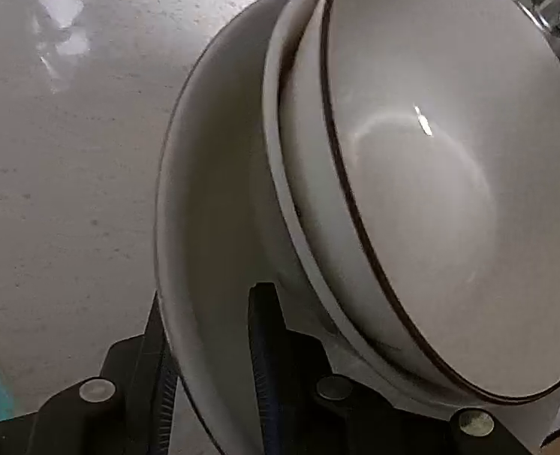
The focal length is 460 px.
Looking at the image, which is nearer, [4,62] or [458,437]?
[458,437]

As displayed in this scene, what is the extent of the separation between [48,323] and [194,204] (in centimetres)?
14.8

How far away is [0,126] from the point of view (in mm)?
211

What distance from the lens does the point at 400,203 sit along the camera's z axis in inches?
4.99

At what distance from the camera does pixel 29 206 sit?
0.683 feet

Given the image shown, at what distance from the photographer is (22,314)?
0.630 feet

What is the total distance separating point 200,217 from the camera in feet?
0.306

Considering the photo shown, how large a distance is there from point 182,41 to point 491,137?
216 mm

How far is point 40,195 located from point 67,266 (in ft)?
0.129

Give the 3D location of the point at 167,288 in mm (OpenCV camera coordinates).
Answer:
(-22, 12, 89)

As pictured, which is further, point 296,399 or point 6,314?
point 6,314

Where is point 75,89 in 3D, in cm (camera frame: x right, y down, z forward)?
(-11.6, -7.8, 23.8)

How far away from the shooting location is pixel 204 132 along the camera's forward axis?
0.309 ft

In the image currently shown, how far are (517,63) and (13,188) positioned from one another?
23.0 centimetres

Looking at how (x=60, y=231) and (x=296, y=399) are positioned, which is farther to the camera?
(x=60, y=231)

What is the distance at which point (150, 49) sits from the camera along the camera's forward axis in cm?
27.1

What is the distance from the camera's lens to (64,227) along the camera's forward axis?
21.4cm
